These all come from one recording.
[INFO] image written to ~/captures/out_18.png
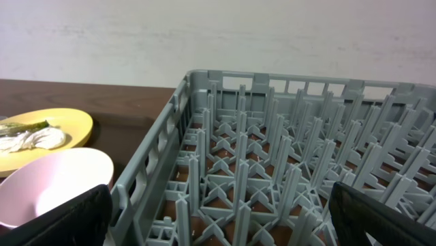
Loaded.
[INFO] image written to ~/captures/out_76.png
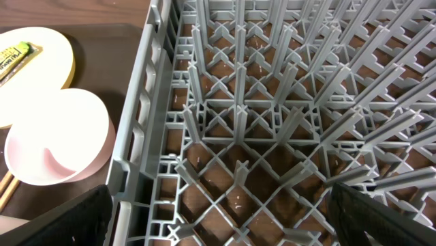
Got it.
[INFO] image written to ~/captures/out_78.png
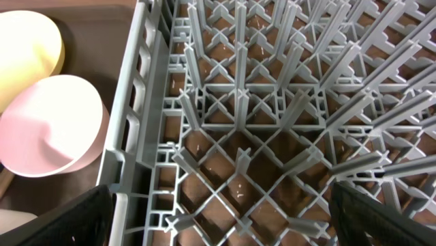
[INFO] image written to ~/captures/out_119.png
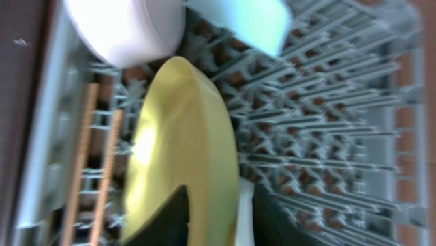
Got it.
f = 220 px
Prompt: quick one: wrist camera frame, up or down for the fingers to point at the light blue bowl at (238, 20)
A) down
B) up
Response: B)

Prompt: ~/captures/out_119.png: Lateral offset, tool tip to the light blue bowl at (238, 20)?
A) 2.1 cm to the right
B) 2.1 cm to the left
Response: A)

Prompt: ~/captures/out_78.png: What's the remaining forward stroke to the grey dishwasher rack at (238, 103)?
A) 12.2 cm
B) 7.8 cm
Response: A)

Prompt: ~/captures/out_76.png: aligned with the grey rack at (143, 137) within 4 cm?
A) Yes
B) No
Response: B)

